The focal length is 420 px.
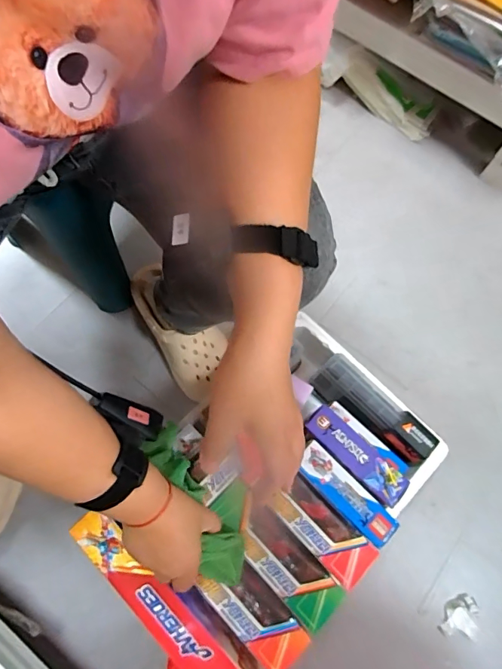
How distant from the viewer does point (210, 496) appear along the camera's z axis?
1.630ft

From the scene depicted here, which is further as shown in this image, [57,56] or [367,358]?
[367,358]

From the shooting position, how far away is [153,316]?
71.0 cm

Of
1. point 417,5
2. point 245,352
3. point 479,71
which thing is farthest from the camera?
point 479,71

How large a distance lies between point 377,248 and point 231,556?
67.9 cm

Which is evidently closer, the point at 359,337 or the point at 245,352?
the point at 245,352

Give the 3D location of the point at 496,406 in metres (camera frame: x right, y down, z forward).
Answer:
(0.458, 0.134, 0.786)

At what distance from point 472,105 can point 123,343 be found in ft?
2.706

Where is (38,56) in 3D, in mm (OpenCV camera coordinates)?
(-104, -136, 205)

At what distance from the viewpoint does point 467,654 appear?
0.643 meters

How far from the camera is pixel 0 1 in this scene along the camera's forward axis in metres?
0.178

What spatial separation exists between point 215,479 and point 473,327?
0.619m

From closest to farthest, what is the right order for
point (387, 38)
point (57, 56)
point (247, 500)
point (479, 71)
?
point (57, 56), point (247, 500), point (479, 71), point (387, 38)

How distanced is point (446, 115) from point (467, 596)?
3.242 ft

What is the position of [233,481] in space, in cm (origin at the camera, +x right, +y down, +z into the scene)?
(-2.1, 17.6, 50.3)

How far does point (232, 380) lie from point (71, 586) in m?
0.584

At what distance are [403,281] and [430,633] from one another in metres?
0.620

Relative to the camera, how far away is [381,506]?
20.64 inches

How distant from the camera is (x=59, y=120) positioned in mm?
219

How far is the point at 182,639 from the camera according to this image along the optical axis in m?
0.444

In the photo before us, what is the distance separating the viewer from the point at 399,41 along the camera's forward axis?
0.826 m

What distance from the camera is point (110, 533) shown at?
474 millimetres

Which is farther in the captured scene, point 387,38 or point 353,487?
point 387,38
